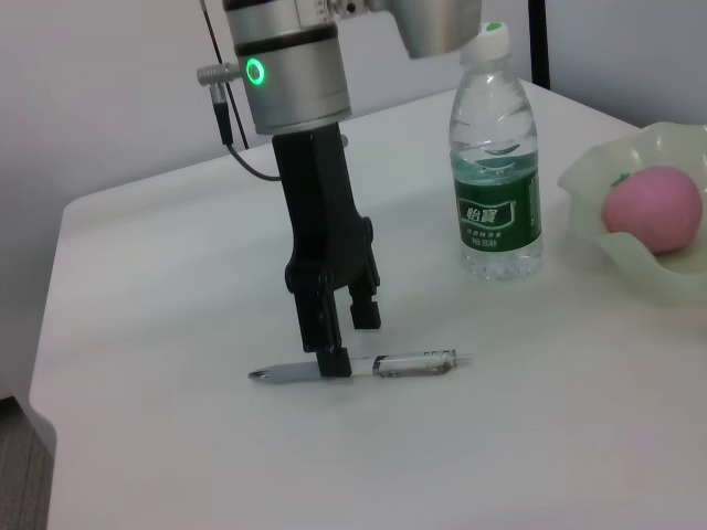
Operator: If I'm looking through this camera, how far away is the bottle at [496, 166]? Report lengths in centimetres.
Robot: ~44.3 centimetres
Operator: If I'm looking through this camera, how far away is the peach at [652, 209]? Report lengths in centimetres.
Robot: ~45.6 centimetres
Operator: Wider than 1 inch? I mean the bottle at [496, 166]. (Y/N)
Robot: Y
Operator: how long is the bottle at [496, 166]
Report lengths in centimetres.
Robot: ~17.8 centimetres
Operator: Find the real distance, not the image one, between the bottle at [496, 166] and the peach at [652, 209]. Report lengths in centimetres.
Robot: ~11.2 centimetres
